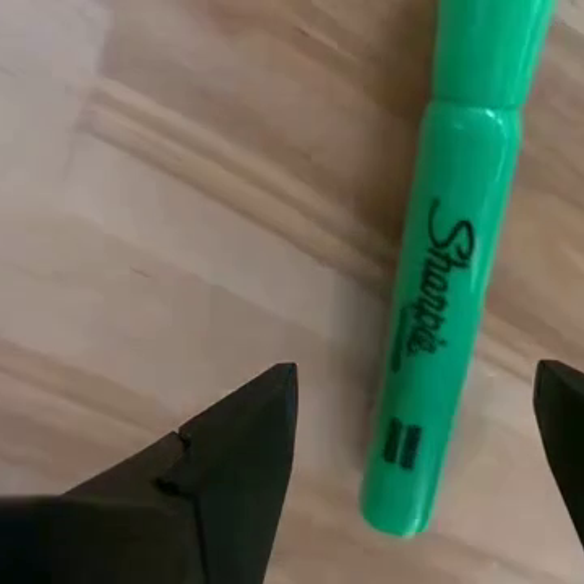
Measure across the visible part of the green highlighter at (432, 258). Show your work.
Actual span ≈ 1.8 cm
Edges: (400, 251), (490, 272)
Apparent span = √((490 − 400)² + (272 − 251)²) = 92 px
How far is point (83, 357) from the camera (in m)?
0.121
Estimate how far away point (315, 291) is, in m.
0.116
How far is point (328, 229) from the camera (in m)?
0.110
